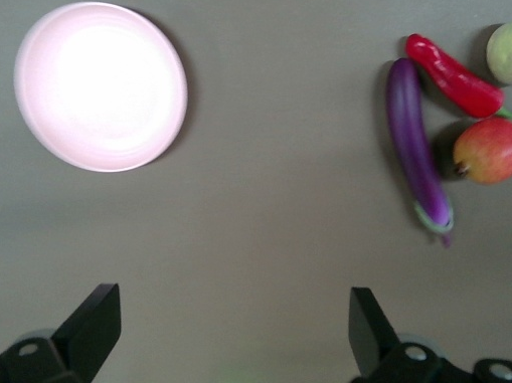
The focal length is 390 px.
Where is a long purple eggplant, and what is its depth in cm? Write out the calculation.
Position in the image: (434, 210)
Opposite edges: (394, 63), (437, 234)
Span in pixels = sqrt((437 - 394)^2 + (234 - 63)^2) = 176 px
Physical span ≈ 22.5 cm
Depth = focal length * physical span / span in pixels = 390 * 22.5 / 176 = 49.9 cm
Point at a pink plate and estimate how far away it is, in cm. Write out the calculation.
Position in the image: (101, 86)
Opposite edges: (15, 86), (186, 86)
Span in pixels = 186 - 15 = 171 px
Physical span ≈ 20.4 cm
Depth = focal length * physical span / span in pixels = 390 * 20.4 / 171 = 46.5 cm
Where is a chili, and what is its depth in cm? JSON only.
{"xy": [481, 100], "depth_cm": 45.0}
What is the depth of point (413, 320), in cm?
56.0
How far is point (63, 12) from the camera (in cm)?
43.7
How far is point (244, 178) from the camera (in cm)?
51.0
